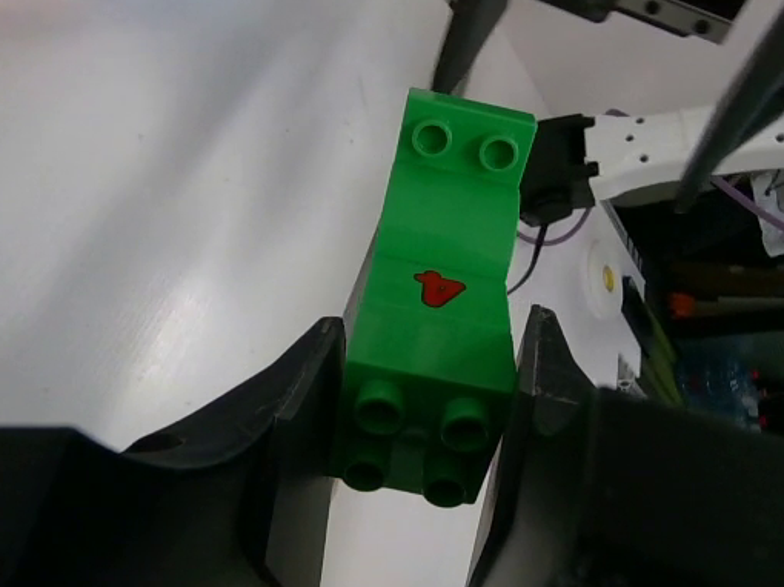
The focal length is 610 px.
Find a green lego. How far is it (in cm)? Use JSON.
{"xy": [428, 392], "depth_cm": 11.0}
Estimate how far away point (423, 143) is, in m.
0.145
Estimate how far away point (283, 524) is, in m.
0.082
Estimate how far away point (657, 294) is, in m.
4.129
